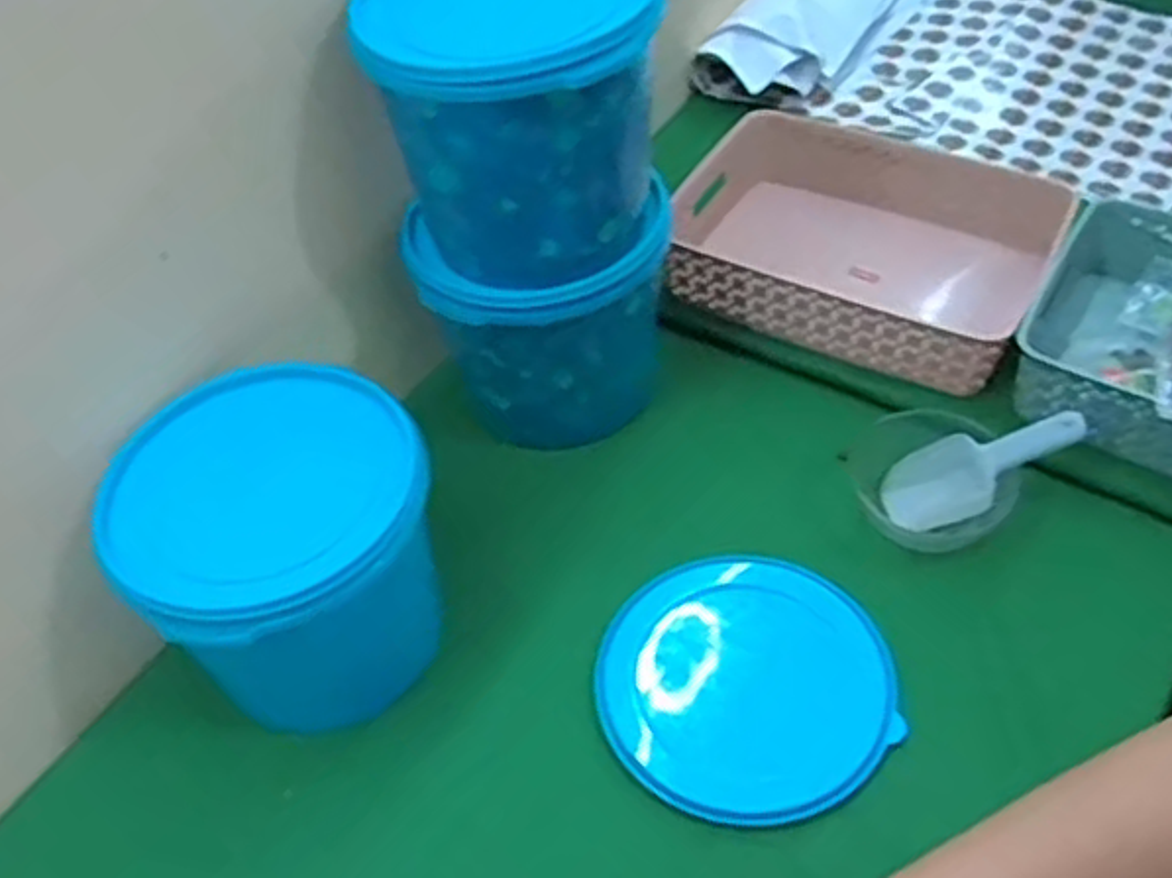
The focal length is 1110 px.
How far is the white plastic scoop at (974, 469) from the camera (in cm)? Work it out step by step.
Endpoints: (884, 512), (1084, 418)
Physical size ≈ 16.5 cm
Size in pixels = sqrt((1084 - 884)^2 + (512 - 418)^2) = 221 px
Distance from the camera = focal length * physical size / size in pixels = 1110 * 16.5 / 221 = 82.9 cm
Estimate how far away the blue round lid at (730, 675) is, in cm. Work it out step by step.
Endpoints: (594, 691), (898, 691)
Physical size ≈ 21.3 cm
Size in pixels = 898 - 594 = 304 px
Distance from the camera = focal length * physical size / size in pixels = 1110 * 21.3 / 304 = 77.8 cm
